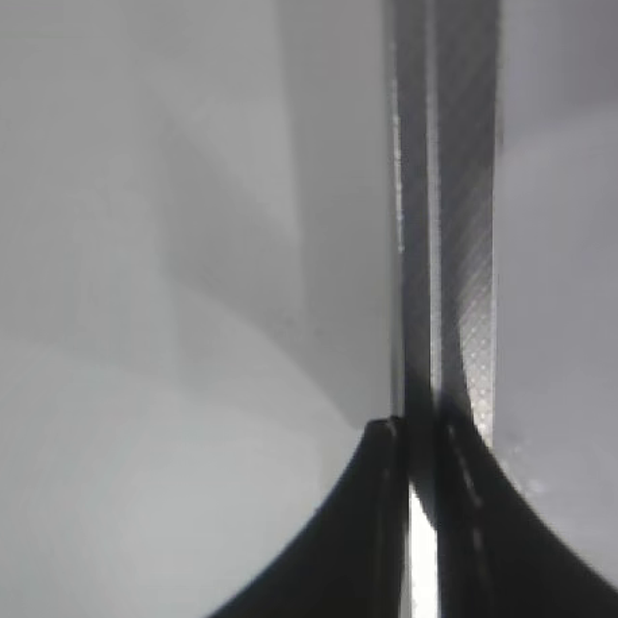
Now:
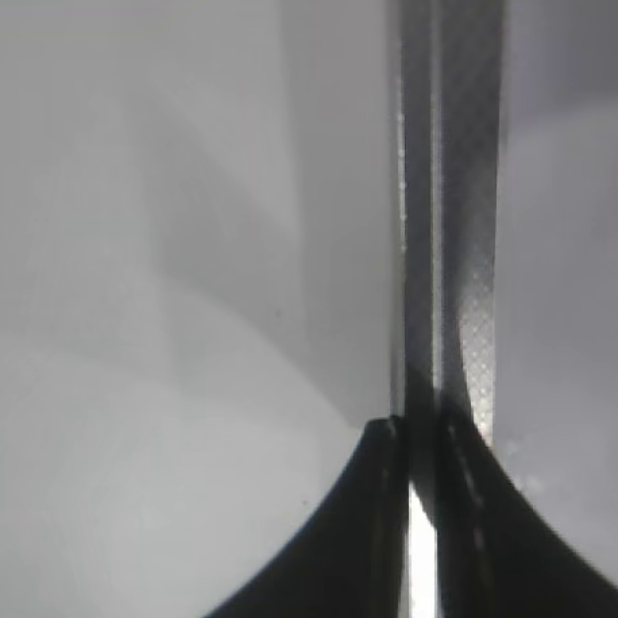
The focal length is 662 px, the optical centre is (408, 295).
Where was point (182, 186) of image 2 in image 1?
[194, 195]
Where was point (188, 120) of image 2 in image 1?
[199, 130]
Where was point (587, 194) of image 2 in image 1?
[596, 200]
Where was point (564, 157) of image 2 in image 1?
[572, 162]
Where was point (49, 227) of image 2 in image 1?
[63, 236]
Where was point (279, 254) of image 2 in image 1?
[289, 261]
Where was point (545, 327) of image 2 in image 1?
[555, 333]
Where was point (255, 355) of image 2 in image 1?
[266, 362]
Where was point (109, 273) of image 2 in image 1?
[123, 281]
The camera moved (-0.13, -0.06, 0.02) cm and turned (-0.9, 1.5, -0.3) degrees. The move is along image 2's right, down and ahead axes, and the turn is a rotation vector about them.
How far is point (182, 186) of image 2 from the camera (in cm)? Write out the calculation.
In image 1: (194, 195)
Lens distortion: small
Without the rotation = (194, 195) rotated by (0.9, -1.5, 0.3) degrees = (175, 182)
Disparity in x = 175 − 182 = -7 px, too small to triangulate
Depth ≈ 10.5 cm
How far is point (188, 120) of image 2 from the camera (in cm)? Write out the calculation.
In image 1: (199, 130)
Lens distortion: small
Without the rotation = (199, 130) rotated by (0.9, -1.5, 0.3) degrees = (180, 116)
Disparity in x = 180 − 188 = -8 px, too small to triangulate
Depth ≈ 10.2 cm
